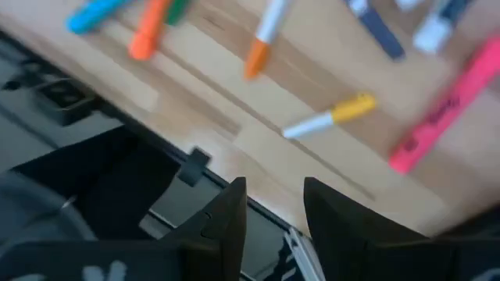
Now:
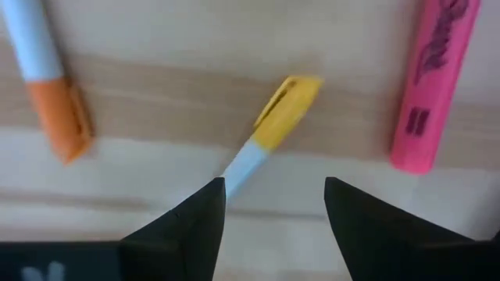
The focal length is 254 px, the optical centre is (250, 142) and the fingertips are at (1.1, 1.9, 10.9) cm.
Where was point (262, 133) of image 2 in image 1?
[335, 112]
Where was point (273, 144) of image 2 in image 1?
[337, 120]
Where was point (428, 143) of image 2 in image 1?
[410, 158]
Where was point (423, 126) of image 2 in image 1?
[413, 148]
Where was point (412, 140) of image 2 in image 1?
[403, 152]
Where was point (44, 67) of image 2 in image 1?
[268, 36]
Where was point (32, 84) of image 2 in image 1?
[257, 40]
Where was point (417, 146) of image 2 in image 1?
[404, 157]
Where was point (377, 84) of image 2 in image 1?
[404, 118]
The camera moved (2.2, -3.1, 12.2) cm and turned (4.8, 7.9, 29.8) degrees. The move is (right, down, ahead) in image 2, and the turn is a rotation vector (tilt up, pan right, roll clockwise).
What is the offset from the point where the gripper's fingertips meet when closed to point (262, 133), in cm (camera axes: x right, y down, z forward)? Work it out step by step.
Match in image 1: (335, 112)
Lens distortion: small
With the camera's turn undone = (335, 112) rotated by (-4.8, -7.9, -29.8) degrees = (279, 105)
Parallax in y = 105 - 133 = -28 px
Pixels from centre = 105 - 142 = -37 px
Depth = (focal length · move down - pixels from centre · move ahead) / parallax = (254 · (-3.1) - (-37) · 12.2) / (-28) = (-787.4 - (-451.4)) / (-28) = -336 / (-28) = 12.0 cm
Right of the camera = (x - centre x) · depth / focal length = (262 - 250) · 12.0 / 254 = 0.6 cm
Down from the camera = (y - centre y) · depth / focal length = (133 - 142) · 12.0 / 254 = -0.4 cm
From the fingertips = (right, down, depth) - fingertips = (0.6, -0.4, 12.0) - (1.1, 1.9, 10.9) = (-0.5, -2.3, 1.1) cm
Would the fingertips close on that exact spot? no
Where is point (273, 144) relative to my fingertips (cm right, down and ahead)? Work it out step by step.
Match in image 1: (337, 120)
Lens distortion: small
With the camera's turn undone = (337, 120) rotated by (-4.8, -7.9, -29.8) degrees = (284, 111)
Parallax in y = 111 - 144 = -33 px
Pixels from centre = 111 - 142 = -31 px
Depth = (focal length · move down - pixels from centre · move ahead) / parallax = (254 · (-3.1) - (-31) · 12.2) / (-33) = (-787.4 - (-378.2)) / (-33) = -409.2 / (-33) = 12.4 cm
Right of the camera = (x - centre x) · depth / focal length = (273 - 250) · 12.4 / 254 = 1.1 cm
Down from the camera = (y - centre y) · depth / focal length = (144 - 142) · 12.4 / 254 = 0.1 cm
From the fingertips = (right, down, depth) - fingertips = (1.1, 0.1, 12.4) - (1.1, 1.9, 10.9) = (0.0, -1.8, 1.5) cm
Would the fingertips close on that exact spot? no
